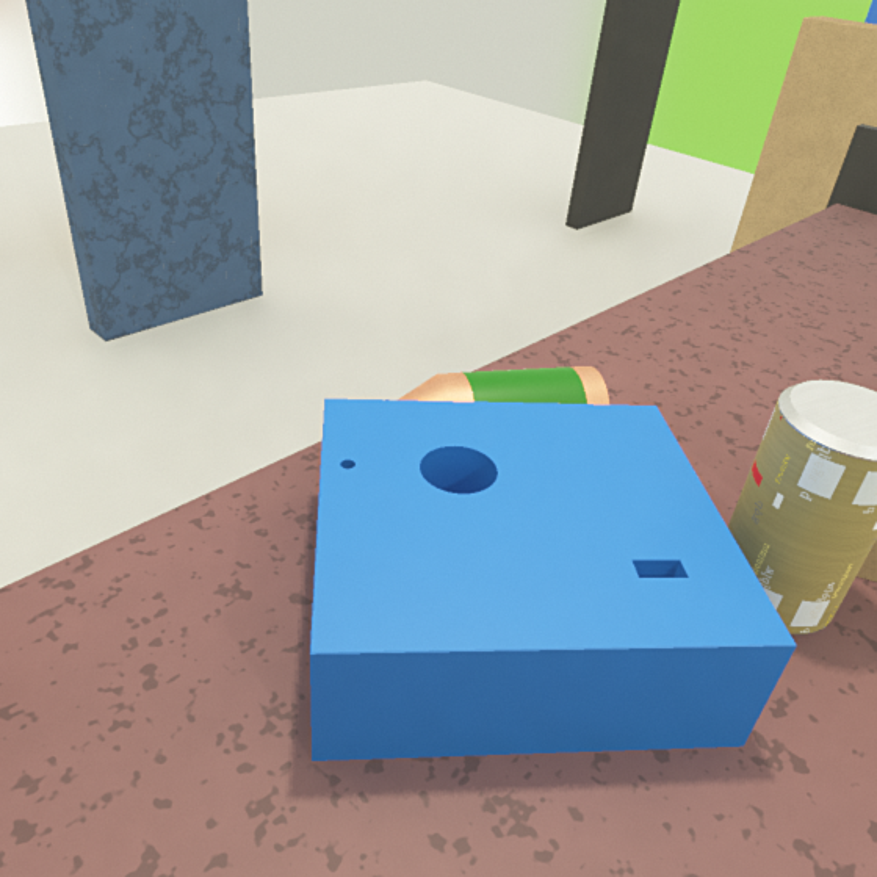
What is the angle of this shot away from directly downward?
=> 55 degrees
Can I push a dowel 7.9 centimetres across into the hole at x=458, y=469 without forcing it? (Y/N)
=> N
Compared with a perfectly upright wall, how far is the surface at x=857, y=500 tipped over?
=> 0 degrees
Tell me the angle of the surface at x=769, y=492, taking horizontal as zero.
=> 90 degrees
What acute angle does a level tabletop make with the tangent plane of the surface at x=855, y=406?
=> 0 degrees
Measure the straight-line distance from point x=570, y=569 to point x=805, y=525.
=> 12.2 centimetres
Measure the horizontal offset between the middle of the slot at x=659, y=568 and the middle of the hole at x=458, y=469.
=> 10.8 centimetres
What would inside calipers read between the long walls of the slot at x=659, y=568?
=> 1.1 centimetres
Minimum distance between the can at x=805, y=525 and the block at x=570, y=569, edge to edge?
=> 2.3 centimetres
